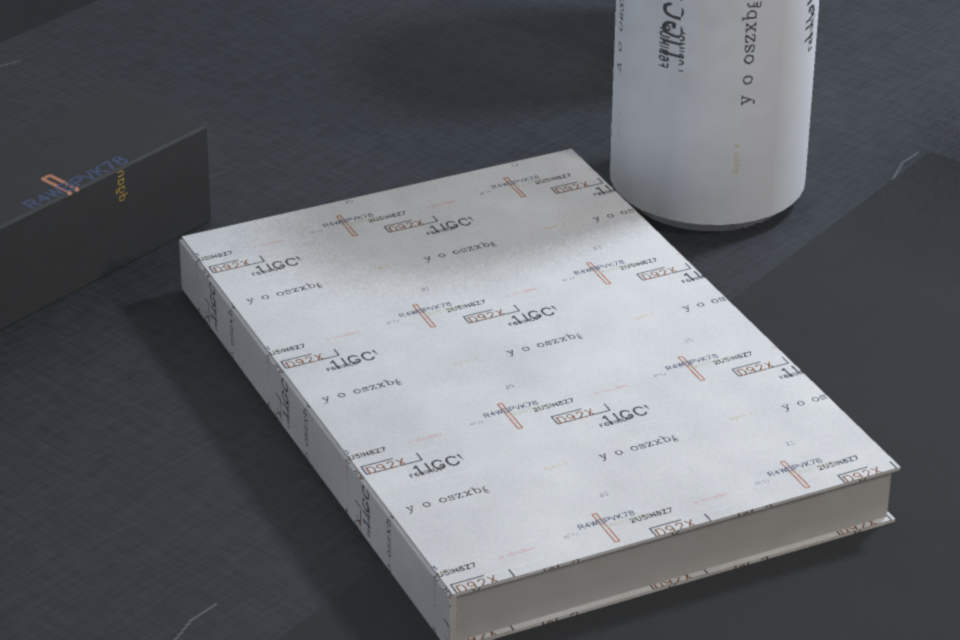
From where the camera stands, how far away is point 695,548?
799 mm

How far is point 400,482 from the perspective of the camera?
0.808 m

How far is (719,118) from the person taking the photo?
36.91 inches

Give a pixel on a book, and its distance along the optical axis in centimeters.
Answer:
(529, 394), 84.6 centimeters

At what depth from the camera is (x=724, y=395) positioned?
0.847 m

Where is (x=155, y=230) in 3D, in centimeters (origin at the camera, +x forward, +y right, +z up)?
(95.0, -10.7, 3.0)

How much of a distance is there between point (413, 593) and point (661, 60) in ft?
0.745

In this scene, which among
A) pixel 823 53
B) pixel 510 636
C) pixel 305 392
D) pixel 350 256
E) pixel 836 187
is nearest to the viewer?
pixel 510 636

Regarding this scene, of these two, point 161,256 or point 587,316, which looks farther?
point 161,256

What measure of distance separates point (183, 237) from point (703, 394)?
18.4 centimetres

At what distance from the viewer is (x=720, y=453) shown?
821mm

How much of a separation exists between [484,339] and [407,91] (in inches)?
7.97

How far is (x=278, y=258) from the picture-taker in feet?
2.989

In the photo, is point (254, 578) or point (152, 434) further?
point (152, 434)

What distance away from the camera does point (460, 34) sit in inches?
42.93

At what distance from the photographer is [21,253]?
0.905m

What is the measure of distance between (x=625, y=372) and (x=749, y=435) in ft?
0.156

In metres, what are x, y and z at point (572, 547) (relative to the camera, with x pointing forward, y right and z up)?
(0.783, 0.025, -0.062)
